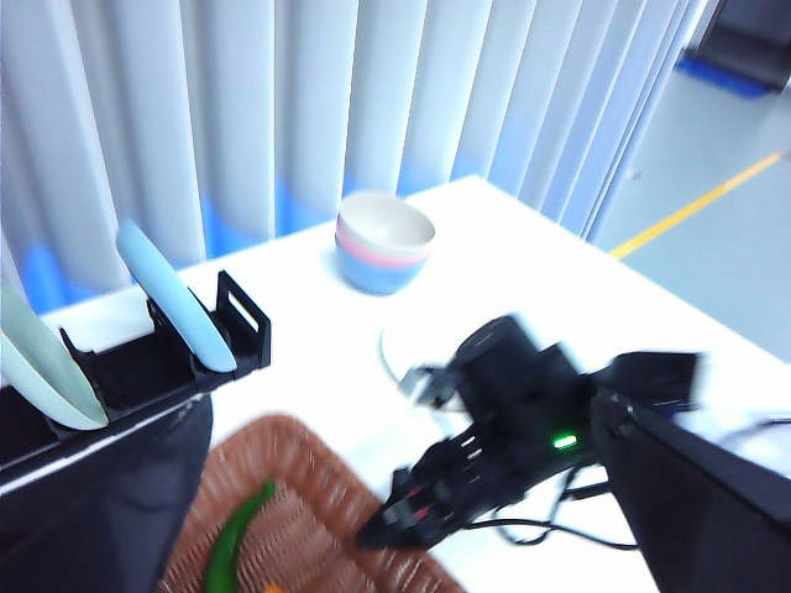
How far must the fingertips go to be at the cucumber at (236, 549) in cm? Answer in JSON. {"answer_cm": 5.5}
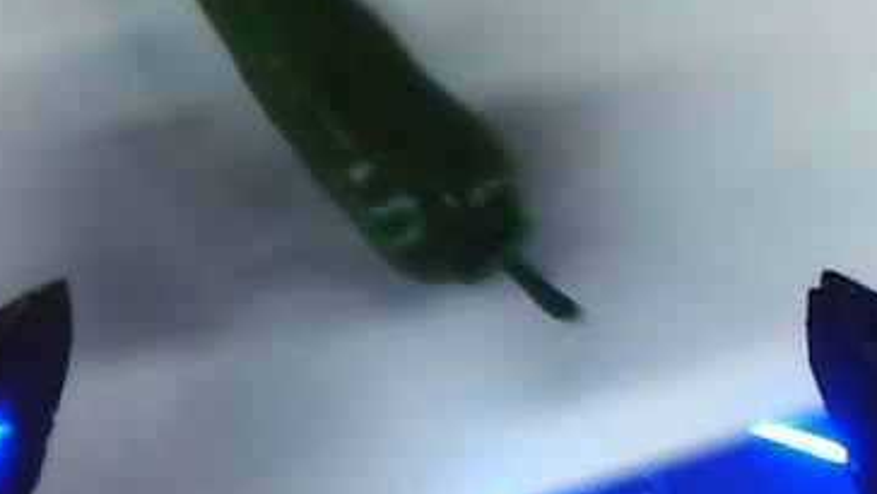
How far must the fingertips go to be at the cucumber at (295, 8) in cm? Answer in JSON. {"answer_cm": 8.5}
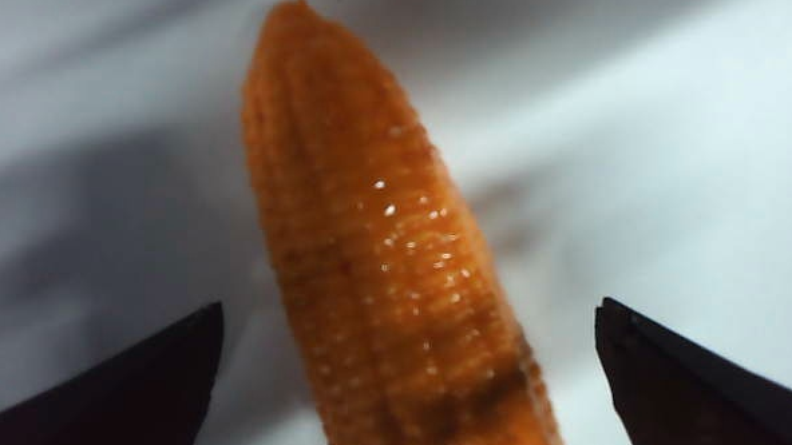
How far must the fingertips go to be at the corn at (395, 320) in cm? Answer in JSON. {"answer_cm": 1.2}
